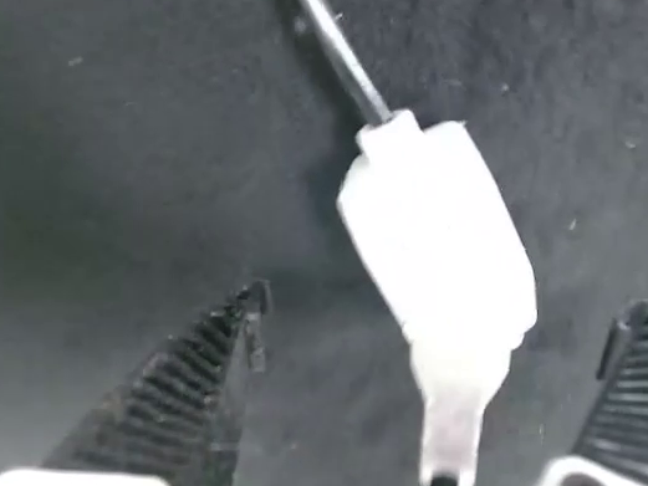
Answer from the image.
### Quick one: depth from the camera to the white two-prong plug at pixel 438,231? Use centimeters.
I'd estimate 13 centimeters.

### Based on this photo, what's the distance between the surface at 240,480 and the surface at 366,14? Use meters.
Around 0.16 meters, point to point.

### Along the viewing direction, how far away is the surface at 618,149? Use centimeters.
Depth: 13 centimeters.

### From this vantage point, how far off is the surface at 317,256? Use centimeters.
The camera is 15 centimeters from the surface at 317,256.

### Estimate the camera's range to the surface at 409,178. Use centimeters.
About 13 centimeters.

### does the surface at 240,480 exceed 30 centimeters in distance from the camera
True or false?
False

